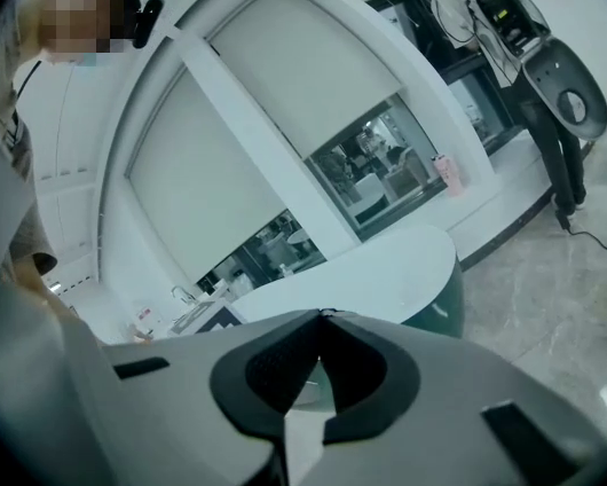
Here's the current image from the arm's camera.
<question>At what distance from the camera does the spot at pixel (249,169) appear?</question>
<answer>109.7 centimetres</answer>
<question>Which would the camera see as farther away: the spot at pixel (399,225) or the spot at pixel (160,195)?</question>
<answer>The spot at pixel (160,195)</answer>
<question>Find the distance between the spot at pixel (376,189) and the camera.</question>
<answer>113.4 centimetres</answer>
